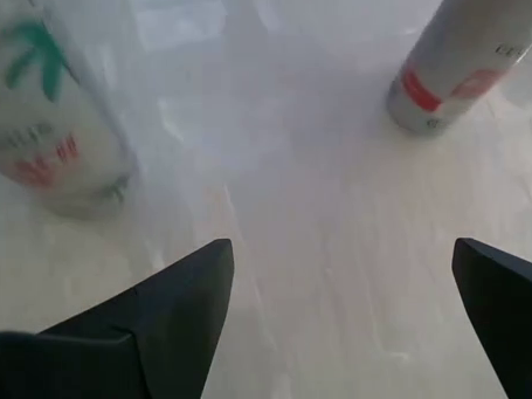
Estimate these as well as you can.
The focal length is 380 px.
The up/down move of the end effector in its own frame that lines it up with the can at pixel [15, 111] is 3.6 cm up.
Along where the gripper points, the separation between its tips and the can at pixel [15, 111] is 2.6 cm.
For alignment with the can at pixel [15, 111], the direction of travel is left.
